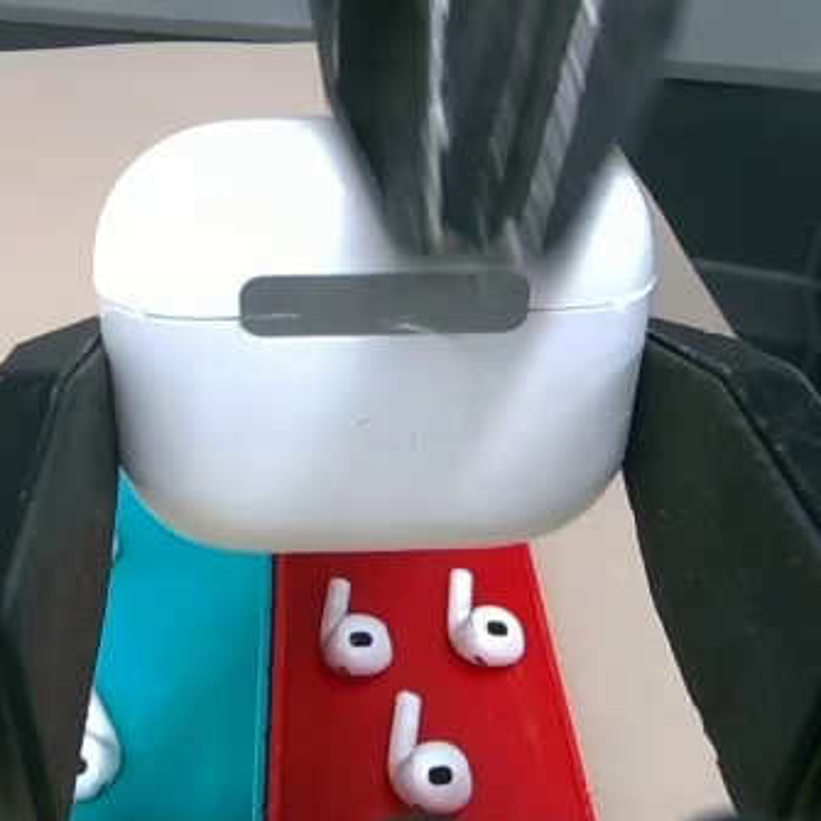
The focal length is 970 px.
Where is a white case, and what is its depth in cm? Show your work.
Pixel: (312, 442)
Edge pixels: (104, 335), (643, 335)
Span in pixels = 643 - 104 = 539 px
True span ≈ 4.8 cm
Depth = focal length · true span / span in pixels = 970 · 4.8 / 539 = 8.6 cm
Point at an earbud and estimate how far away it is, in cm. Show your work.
Pixel: (432, 778)
Edge pixels: (392, 726), (457, 809)
Span in pixels = √((457 - 392)² + (809 - 726)²) = 105 px
True span ≈ 2.3 cm
Depth = focal length · true span / span in pixels = 970 · 2.3 / 105 = 21.2 cm
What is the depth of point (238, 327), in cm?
8.4
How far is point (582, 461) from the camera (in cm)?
8.8
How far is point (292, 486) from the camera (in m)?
0.09
